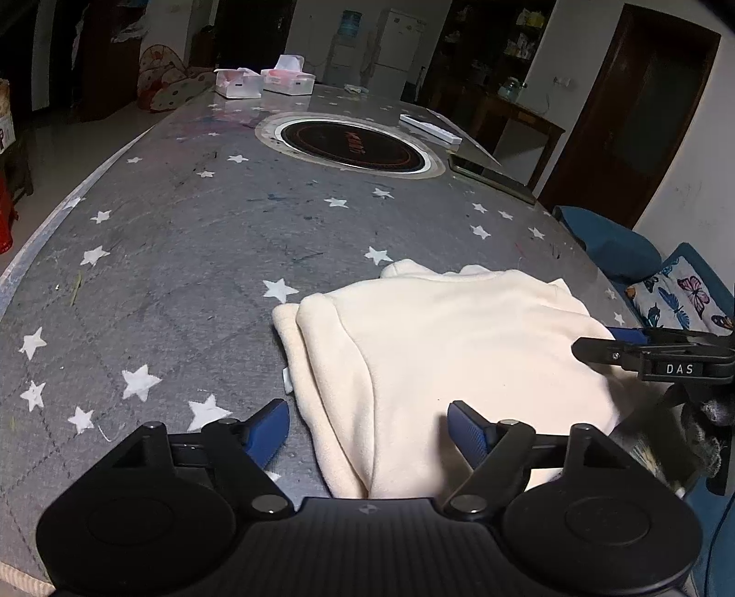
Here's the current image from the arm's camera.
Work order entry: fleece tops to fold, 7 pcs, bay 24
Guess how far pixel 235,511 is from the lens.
Around 5.9 cm
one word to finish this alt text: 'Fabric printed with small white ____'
Stars
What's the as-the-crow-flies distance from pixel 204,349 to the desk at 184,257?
Around 8.8 cm
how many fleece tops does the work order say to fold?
7 pcs
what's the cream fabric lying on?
A table with a grey cover
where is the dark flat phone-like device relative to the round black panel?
It's to the right of the round black panel.
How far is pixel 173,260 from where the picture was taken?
Around 21.8 cm
